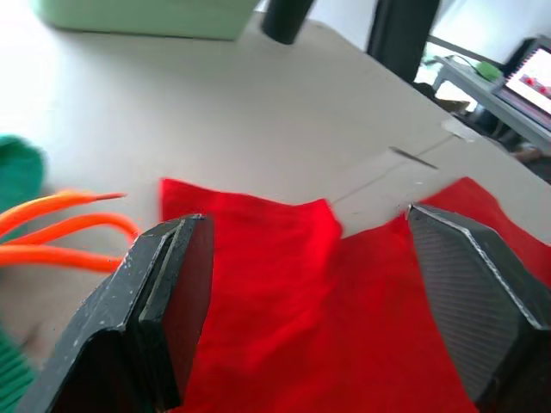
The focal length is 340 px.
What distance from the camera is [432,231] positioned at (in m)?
0.086

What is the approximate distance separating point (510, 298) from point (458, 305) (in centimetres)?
1.5

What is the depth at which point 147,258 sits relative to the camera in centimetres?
6.8

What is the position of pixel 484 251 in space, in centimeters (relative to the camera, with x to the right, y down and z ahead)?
(4.2, 0.9, 6.8)

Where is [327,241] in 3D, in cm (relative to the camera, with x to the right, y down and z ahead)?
(3.3, 2.4, 22.4)

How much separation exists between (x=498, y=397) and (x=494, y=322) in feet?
0.048

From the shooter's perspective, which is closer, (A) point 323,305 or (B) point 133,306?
(B) point 133,306

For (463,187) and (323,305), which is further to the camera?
(463,187)

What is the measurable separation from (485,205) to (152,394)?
402 mm

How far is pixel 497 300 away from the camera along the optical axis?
62 mm

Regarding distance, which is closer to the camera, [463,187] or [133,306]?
[133,306]

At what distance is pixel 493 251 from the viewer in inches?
2.67

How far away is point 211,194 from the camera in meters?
0.219

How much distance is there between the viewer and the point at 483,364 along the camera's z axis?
6.6cm

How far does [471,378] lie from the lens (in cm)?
6.9

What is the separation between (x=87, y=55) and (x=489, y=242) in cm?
31.2

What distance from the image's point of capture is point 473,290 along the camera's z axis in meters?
0.068

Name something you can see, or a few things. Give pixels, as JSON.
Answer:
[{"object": "orange drawstring", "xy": [60, 227]}]
